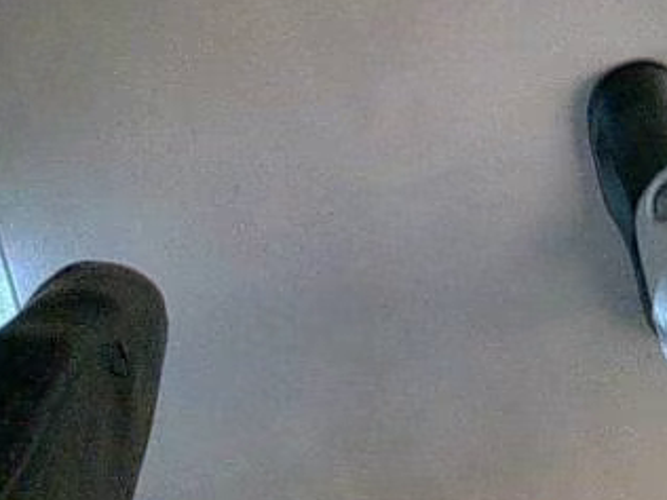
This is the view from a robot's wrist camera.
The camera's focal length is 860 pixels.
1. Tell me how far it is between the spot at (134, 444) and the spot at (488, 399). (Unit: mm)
Roughly 574 millimeters.
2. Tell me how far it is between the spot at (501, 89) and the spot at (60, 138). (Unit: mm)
Roughly 344 millimeters.
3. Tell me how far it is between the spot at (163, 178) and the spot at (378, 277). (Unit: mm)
Roughly 183 millimeters.
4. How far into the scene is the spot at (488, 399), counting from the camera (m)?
Roughly 0.643 meters.
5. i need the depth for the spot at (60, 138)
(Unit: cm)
Roughly 68.6 centimeters.
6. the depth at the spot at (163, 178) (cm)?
Roughly 67.0 centimeters.
